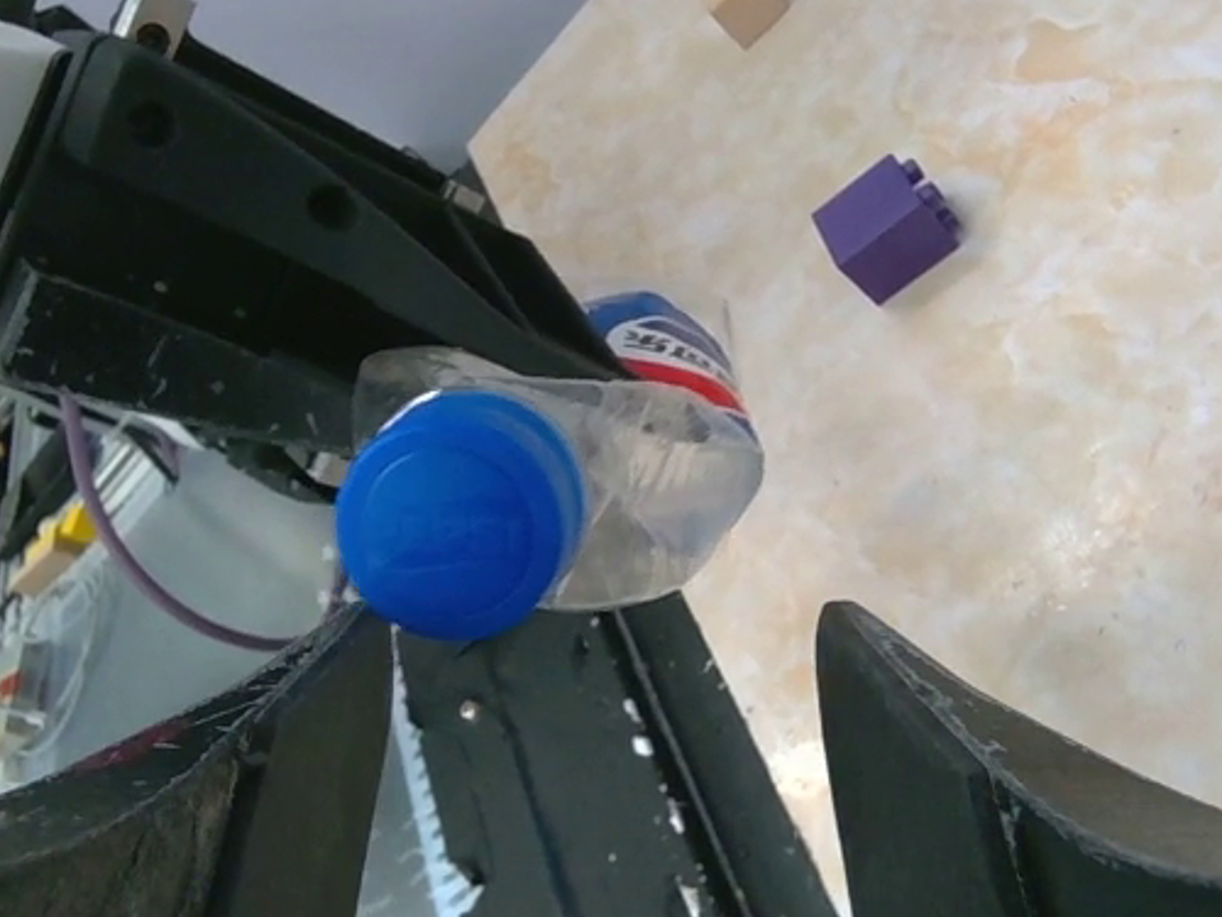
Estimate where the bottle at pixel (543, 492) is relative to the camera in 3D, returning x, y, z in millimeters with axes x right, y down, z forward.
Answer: -11, 2, 130
